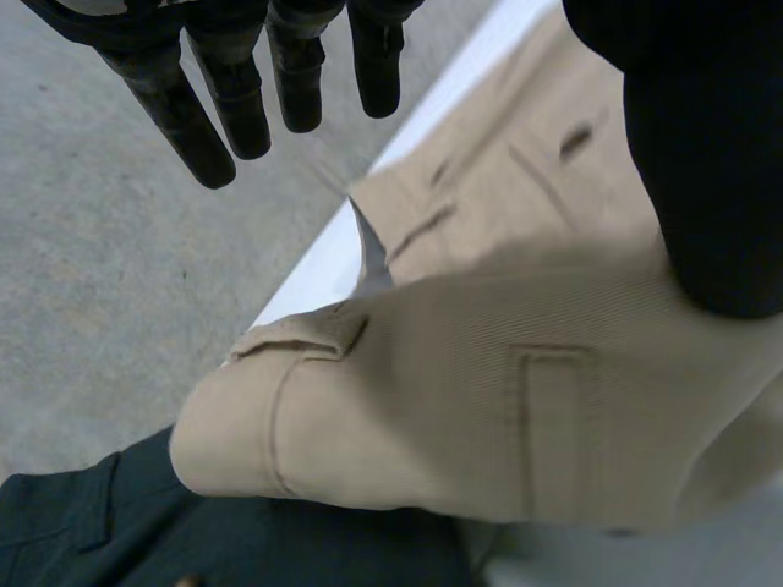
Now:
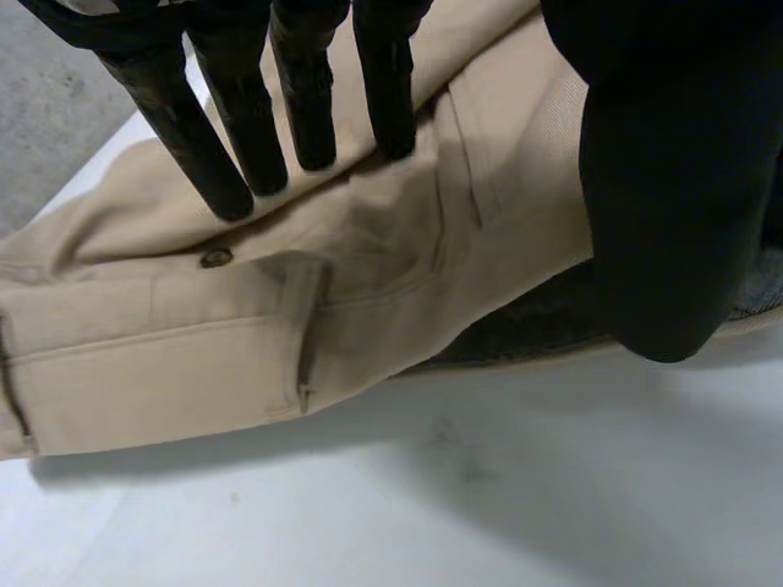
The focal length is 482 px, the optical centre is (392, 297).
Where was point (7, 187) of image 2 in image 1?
[344, 129]
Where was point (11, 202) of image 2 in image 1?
[346, 143]
